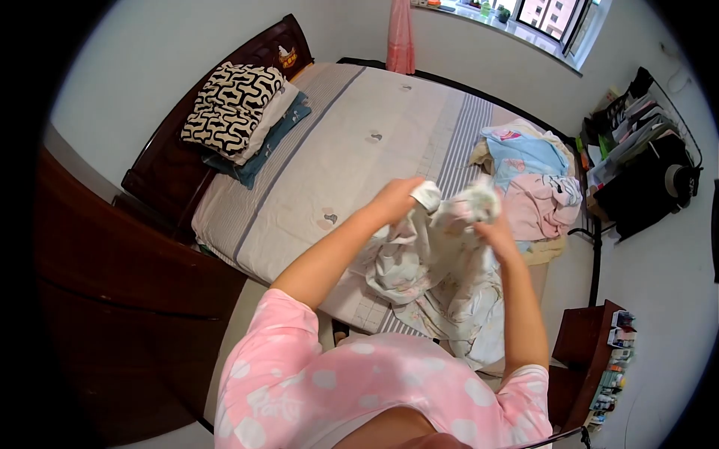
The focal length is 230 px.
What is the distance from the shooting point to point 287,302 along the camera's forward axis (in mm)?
333

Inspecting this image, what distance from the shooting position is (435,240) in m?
0.863

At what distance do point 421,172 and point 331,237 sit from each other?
997 mm

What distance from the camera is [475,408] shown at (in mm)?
217

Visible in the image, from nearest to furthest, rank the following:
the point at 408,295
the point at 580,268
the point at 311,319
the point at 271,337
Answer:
the point at 271,337 < the point at 311,319 < the point at 408,295 < the point at 580,268

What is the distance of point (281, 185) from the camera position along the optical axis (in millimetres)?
1276

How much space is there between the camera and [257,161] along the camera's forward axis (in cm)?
123.4

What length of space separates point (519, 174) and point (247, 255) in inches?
57.40

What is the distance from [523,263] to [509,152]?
0.805 m

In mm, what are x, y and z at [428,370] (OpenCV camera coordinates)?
(71, 207, 292)

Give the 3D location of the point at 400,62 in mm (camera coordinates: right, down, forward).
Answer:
(205, -1761, 1910)

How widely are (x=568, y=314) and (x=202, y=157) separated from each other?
2801 millimetres

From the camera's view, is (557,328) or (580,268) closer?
(557,328)

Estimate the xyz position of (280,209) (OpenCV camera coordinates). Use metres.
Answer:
(-0.571, -0.129, 1.222)

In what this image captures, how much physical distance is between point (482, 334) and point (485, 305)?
0.141m

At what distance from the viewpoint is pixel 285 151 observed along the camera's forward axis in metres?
1.325

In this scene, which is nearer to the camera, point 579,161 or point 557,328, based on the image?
point 557,328

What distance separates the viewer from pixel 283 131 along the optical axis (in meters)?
1.331

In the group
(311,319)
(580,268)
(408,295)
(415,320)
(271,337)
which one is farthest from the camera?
(580,268)

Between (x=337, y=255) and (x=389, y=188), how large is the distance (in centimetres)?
15.5

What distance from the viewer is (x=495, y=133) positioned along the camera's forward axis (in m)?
1.044

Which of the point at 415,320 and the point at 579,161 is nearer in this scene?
the point at 415,320

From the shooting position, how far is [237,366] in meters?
0.201
